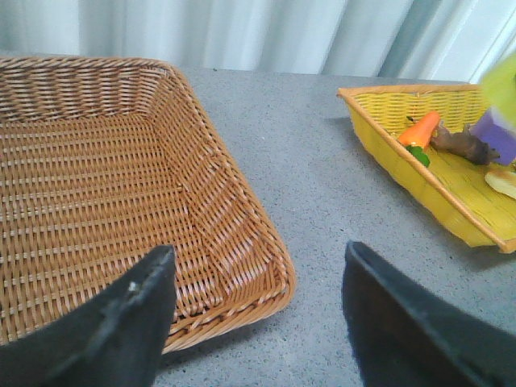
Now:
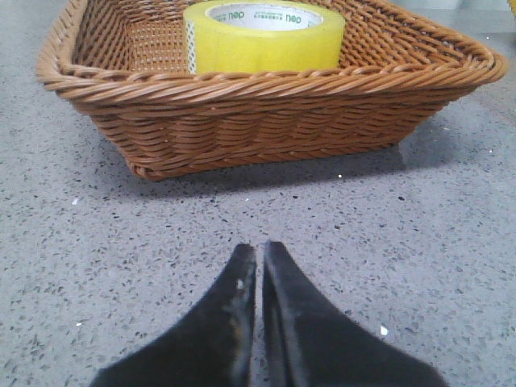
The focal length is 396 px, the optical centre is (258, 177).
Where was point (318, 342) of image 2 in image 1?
on the gripper
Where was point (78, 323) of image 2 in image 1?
out of view
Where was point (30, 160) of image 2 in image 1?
out of view
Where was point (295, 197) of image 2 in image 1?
out of view
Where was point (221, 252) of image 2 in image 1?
out of view
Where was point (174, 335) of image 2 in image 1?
on the gripper
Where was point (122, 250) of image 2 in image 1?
out of view
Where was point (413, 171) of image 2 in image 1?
[229, 347]
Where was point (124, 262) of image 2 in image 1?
out of view
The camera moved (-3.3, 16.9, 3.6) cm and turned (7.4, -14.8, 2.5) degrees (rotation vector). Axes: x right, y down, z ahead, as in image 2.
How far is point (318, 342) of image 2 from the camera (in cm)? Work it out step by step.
Match in image 1: it moves with the camera, so can't triangulate
Depth by eye ~ 6.3 cm
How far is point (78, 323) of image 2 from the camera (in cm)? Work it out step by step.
Match in image 1: out of view, so can't triangulate
Depth by eye ~ 14.6 cm
